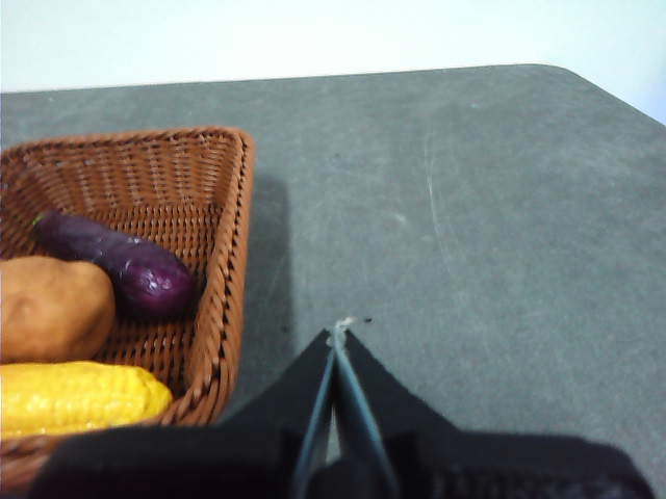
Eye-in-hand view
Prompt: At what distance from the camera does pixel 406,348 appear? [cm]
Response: 27.7 cm from the camera.

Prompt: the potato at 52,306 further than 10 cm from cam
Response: yes

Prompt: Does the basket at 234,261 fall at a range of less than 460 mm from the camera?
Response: yes

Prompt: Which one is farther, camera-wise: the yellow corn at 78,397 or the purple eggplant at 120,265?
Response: The purple eggplant is farther.

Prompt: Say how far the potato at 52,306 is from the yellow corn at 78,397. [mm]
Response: 51 mm

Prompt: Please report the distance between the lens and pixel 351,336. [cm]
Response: About 12.4 cm from the camera.

